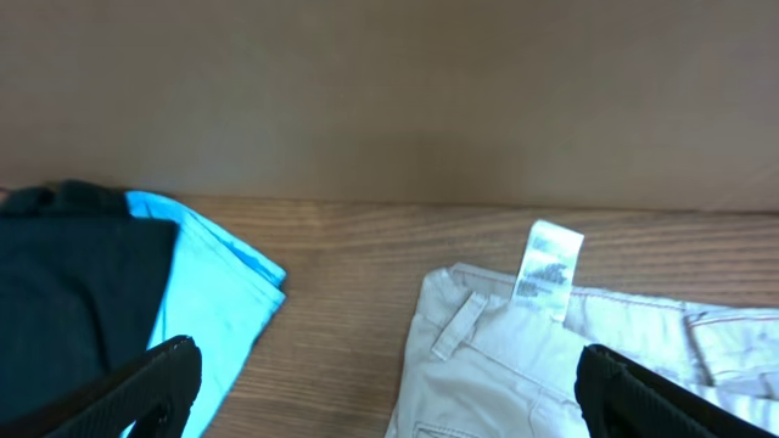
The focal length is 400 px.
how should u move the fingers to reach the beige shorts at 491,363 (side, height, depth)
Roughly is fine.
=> 6 cm to the right, 12 cm down, 11 cm forward
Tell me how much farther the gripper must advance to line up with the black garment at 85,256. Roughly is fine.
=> 22 cm
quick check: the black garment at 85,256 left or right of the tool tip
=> left
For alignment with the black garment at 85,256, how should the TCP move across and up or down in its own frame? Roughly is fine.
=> 27 cm to the left, 11 cm down
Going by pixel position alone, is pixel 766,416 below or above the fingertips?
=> below
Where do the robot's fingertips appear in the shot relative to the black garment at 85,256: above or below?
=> below
